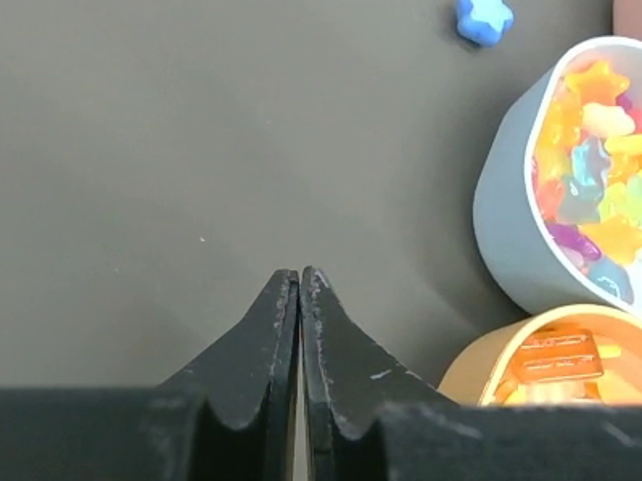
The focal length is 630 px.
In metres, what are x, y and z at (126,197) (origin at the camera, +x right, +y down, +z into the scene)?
(-0.063, -0.014, 0.201)

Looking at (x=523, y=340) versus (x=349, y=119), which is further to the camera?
(x=349, y=119)

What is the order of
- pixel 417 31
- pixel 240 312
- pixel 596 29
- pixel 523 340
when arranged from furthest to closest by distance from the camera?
pixel 596 29, pixel 417 31, pixel 240 312, pixel 523 340

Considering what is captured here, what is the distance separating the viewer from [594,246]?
217 mm

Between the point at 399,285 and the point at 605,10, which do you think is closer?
the point at 399,285

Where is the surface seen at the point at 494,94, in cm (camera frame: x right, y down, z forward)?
(7.0, -6.0, 25.5)

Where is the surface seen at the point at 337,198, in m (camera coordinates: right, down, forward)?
(0.005, -0.015, 0.222)

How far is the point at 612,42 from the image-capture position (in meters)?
0.220

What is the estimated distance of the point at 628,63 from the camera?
228 mm

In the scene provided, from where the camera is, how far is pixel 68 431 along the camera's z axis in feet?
0.109

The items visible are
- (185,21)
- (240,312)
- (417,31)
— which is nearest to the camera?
(240,312)

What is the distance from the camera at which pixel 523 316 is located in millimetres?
229

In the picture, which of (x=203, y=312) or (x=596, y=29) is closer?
(x=203, y=312)

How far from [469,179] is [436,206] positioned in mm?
19

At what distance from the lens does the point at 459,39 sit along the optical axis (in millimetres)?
258

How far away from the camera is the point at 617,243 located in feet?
0.727

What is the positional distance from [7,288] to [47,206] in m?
0.028

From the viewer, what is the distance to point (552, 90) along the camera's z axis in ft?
0.678

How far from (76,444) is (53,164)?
18.4 centimetres

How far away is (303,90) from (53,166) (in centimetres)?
9.2

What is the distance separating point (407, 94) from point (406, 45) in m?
0.022

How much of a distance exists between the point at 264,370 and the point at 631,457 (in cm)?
5.9

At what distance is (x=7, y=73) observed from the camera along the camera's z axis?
0.201 meters
